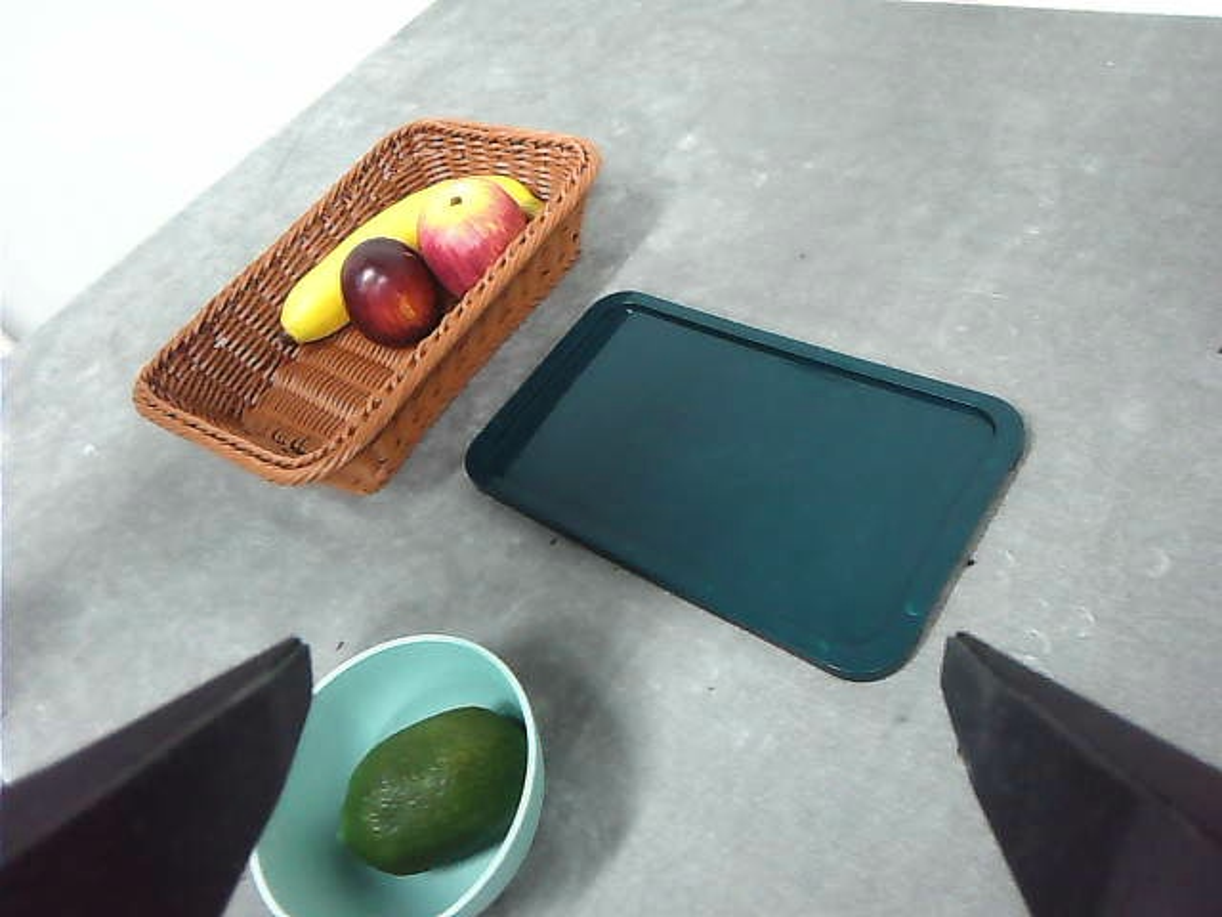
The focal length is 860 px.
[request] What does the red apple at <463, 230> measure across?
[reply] 64 millimetres.
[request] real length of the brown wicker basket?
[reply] 288 millimetres.
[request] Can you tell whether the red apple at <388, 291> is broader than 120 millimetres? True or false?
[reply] False.
